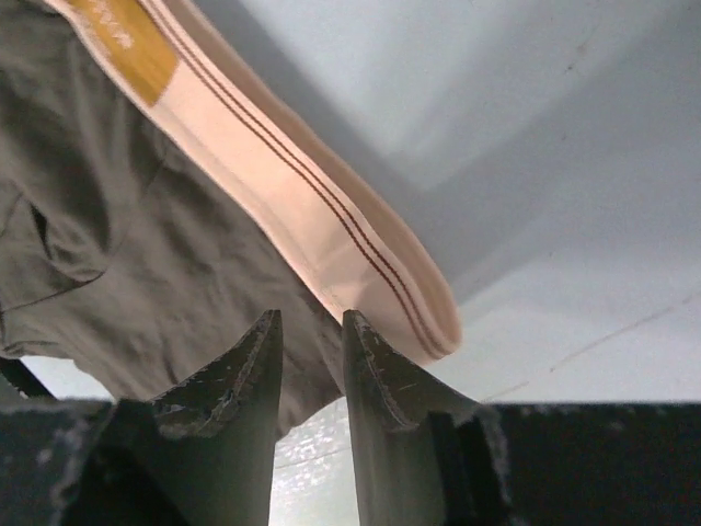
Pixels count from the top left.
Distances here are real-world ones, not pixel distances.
A straight line from pixel column 594, row 324 to pixel column 684, row 254 would be 2.9 centimetres long.
Pixel column 325, row 447 lies at a distance from pixel column 113, row 70 of about 17.5 centimetres.
The range from the camera to pixel column 480, row 65 is 11.9 centimetres.
